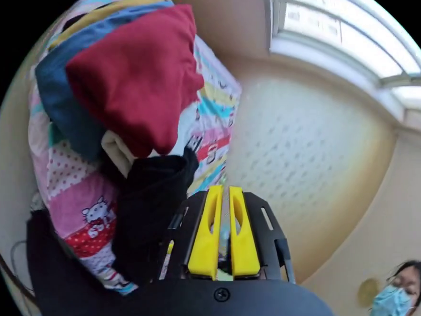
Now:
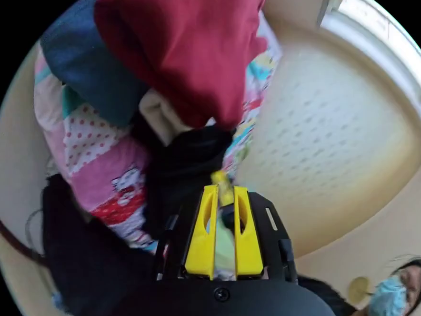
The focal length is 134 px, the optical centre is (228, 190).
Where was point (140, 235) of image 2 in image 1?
[112, 274]
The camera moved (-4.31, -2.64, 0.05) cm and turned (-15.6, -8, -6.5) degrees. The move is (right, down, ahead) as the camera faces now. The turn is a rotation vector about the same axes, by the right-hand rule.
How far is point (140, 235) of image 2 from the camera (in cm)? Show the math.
Same point in image 1: (112, 274)
Lens distortion: too large to triangulate
Estimated depth ≈ 44.4 cm
